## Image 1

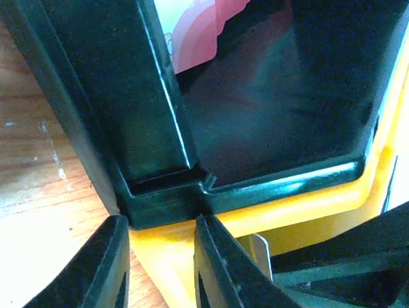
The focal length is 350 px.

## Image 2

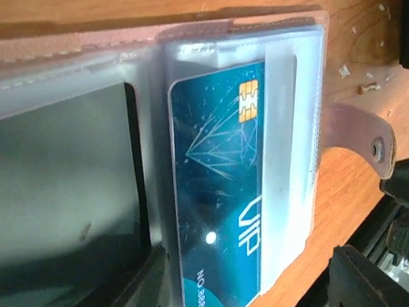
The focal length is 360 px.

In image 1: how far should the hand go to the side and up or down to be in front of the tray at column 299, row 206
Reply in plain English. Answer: 37mm to the right and 10mm up should do it.
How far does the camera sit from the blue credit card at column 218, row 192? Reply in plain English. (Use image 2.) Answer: It's about 102mm away.
